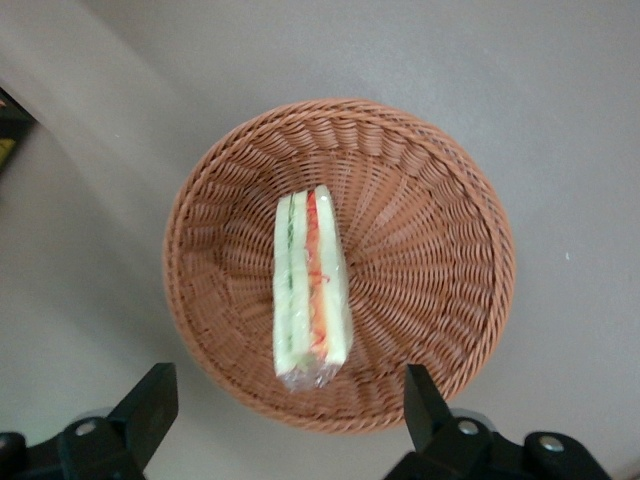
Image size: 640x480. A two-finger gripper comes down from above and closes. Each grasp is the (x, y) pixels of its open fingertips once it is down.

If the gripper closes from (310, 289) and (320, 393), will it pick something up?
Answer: No

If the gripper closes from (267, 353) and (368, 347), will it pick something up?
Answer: Yes

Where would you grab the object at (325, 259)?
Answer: [[262, 318], [359, 309]]

